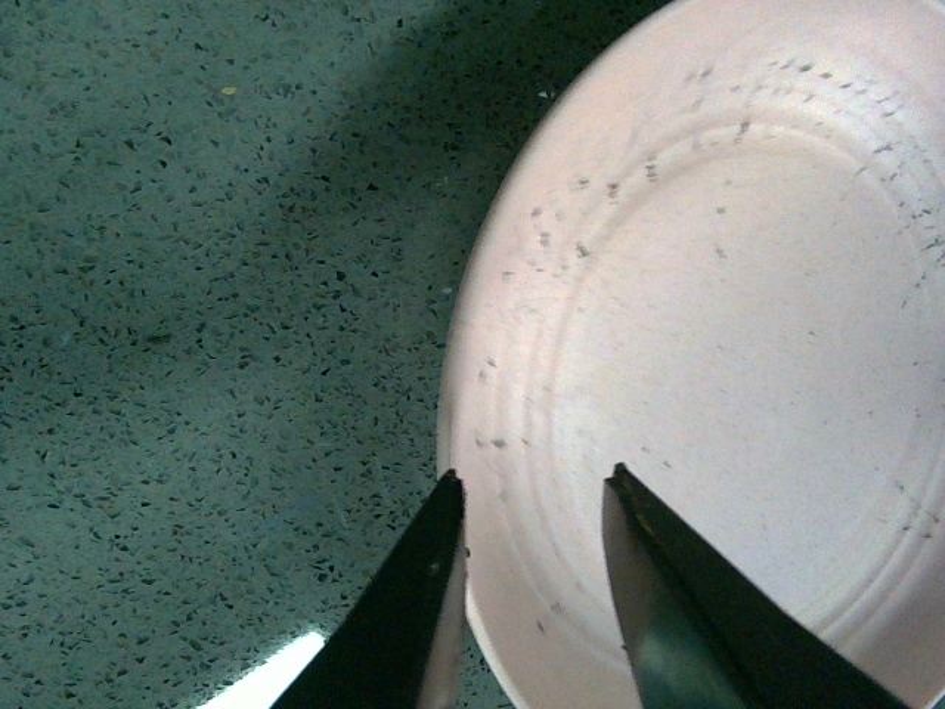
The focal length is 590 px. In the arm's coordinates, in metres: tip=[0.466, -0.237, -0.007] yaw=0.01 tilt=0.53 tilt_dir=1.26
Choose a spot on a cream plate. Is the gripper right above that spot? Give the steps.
Cream plate: pixel (703, 296)
Where the gripper would land: (453, 430)
Gap right in the image ≈ 0.072 m
Gap up in the image ≈ 0.041 m
Image right, in the arm's axes = (cos(yaw), sin(yaw)) = (cos(0.01), sin(0.01)) = (1.000, 0.010)
Image up, in the arm's axes = (-sin(yaw), cos(yaw)) = (-0.010, 1.000)
Move = gap right × image right + gap up × image up = 0.072 × (1.000, 0.010) + 0.041 × (-0.010, 1.000) = (0.072, 0.042) m
New position = tip + move = (0.466, -0.237) + (0.072, 0.042) = (0.538, -0.195) m
Distance to move = √(0.072² + 0.042²) = 0.083 m
Lined up (within 0.02 m)? 0.083 ≥ 0.02, so no
